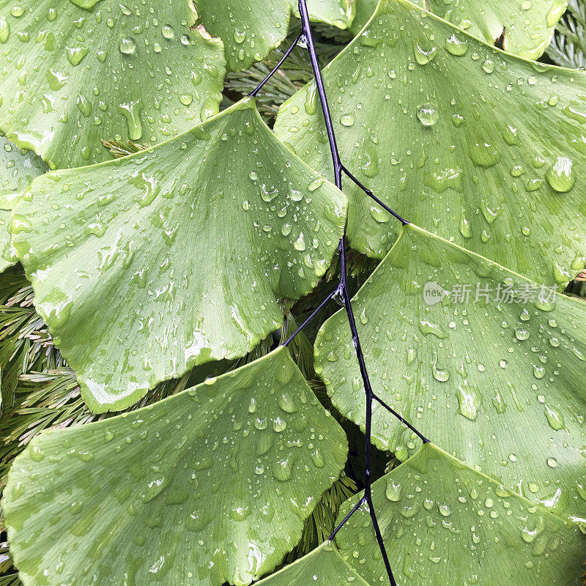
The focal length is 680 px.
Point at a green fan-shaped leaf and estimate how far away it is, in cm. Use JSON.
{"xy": [173, 251], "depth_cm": 11.4}
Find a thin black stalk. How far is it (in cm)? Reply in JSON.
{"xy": [373, 196], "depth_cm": 12.0}
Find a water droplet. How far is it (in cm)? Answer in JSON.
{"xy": [561, 175], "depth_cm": 12.2}
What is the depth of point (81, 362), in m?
0.12
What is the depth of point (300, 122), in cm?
12.3
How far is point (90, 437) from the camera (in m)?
0.11
